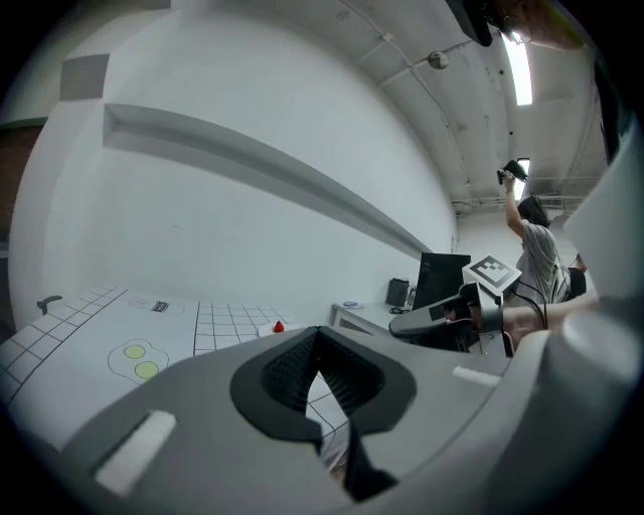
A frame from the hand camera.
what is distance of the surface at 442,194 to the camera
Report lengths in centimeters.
238.1 centimeters
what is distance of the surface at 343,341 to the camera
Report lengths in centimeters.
8.6 centimeters
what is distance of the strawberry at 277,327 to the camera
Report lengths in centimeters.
46.2 centimeters
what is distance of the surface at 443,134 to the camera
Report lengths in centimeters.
152.1 centimeters
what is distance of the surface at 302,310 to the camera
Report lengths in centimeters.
85.9 centimeters
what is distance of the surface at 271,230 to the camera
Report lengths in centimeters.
71.6 centimeters
